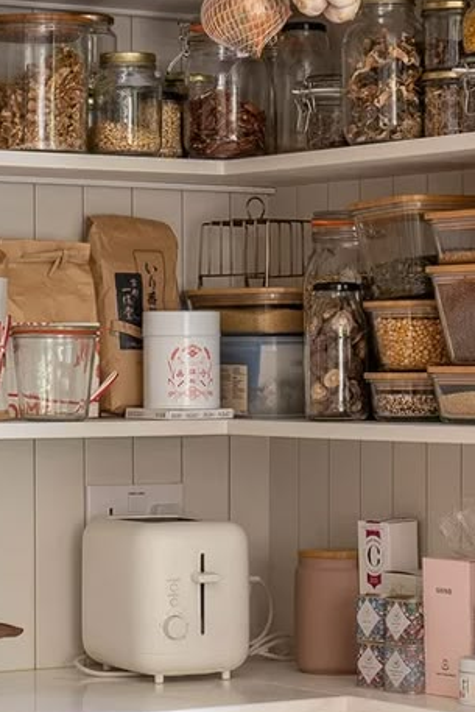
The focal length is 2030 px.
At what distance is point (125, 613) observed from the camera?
320 cm

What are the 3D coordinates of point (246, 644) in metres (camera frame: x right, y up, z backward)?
(0.01, -0.46, -3.23)

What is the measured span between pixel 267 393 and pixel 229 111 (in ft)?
1.53

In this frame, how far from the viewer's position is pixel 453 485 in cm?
326

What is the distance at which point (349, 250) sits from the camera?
3.20 metres

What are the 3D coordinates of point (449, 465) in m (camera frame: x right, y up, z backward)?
(0.34, -0.18, -3.27)

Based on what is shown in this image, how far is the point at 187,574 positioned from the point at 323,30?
91cm

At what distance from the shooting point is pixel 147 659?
3.15 metres

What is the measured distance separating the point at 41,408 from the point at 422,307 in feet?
2.07

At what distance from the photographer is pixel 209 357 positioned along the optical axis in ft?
10.9

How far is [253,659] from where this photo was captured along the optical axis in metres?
3.46

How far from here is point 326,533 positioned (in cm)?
356

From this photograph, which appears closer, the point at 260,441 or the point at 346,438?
the point at 346,438

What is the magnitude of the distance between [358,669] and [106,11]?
3.96ft

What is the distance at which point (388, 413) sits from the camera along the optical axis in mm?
3055

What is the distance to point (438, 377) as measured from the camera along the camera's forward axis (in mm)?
2954

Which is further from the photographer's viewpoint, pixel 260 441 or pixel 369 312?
pixel 260 441

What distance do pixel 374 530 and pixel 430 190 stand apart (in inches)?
22.8

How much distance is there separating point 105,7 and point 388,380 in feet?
2.87

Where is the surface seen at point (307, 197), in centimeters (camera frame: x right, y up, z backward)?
(12, 28, -362)
